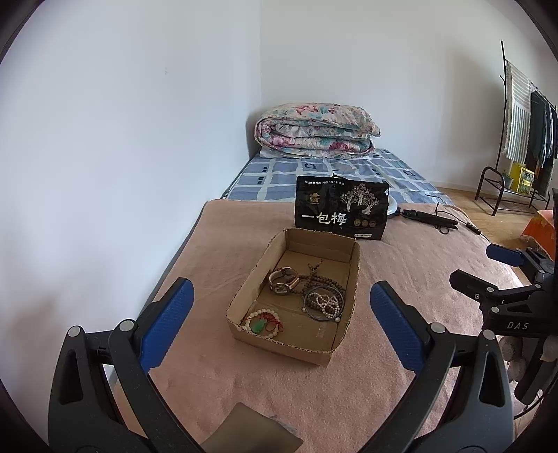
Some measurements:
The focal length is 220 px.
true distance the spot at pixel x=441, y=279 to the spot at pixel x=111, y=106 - 74.4 centimetres
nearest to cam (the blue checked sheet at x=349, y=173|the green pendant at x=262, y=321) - the green pendant
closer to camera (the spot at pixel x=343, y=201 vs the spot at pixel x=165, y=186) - the spot at pixel x=165, y=186
